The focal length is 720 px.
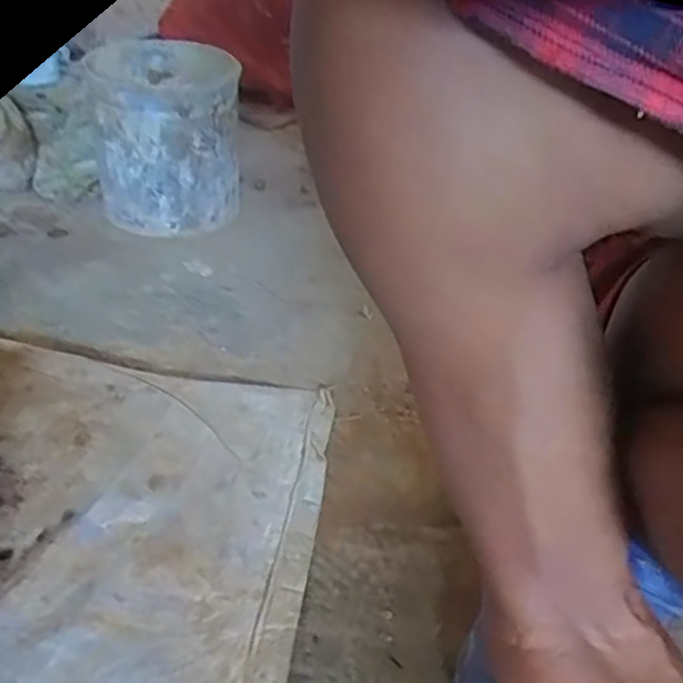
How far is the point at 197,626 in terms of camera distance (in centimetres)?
47.1

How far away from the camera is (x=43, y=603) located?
0.469 meters

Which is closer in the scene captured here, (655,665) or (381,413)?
(655,665)

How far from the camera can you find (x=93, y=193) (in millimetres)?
887

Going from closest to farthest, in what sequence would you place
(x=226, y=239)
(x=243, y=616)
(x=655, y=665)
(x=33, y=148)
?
1. (x=655, y=665)
2. (x=243, y=616)
3. (x=226, y=239)
4. (x=33, y=148)

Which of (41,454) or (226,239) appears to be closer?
(41,454)

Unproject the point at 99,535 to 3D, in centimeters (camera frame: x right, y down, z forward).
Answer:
(-17.3, 13.8, 51.2)

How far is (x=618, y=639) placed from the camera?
0.986 ft

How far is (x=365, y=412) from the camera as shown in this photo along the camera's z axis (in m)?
0.647

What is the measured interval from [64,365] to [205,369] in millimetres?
129

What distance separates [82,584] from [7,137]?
650 millimetres

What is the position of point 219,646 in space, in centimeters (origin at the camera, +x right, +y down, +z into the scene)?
(-7.8, 19.5, 45.9)

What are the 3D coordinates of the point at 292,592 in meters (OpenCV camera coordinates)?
(-0.034, 0.173, 0.495)

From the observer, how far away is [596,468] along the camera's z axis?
0.851 feet

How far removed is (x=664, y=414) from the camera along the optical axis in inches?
9.24

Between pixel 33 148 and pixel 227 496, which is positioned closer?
pixel 227 496

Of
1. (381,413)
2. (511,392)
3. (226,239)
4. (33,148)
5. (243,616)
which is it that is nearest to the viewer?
(511,392)

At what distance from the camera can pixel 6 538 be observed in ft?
1.683

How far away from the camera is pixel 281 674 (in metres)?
0.448

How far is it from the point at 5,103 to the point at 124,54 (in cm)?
19.2

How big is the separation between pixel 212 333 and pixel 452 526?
322 mm

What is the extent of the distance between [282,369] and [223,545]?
0.218 meters

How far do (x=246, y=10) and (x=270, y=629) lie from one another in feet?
2.776
